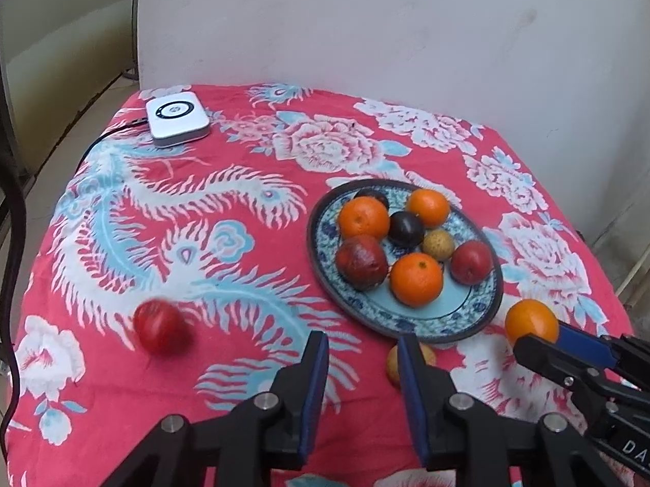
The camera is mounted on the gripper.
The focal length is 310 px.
Gust hitting the blue patterned plate seen at (461, 312) on its centre-facing side: would it move right or left in the photo?
=> right
If the image were wrongly displayed as its mirror image, which way would one look from the red apple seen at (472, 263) to find the dark red fruit seen at (361, 260), left or right?
=> right
Approaching the dark red fruit seen at (361, 260) to sweep it apart from the red apple: come at it from the right or left, in camera terms?
=> right
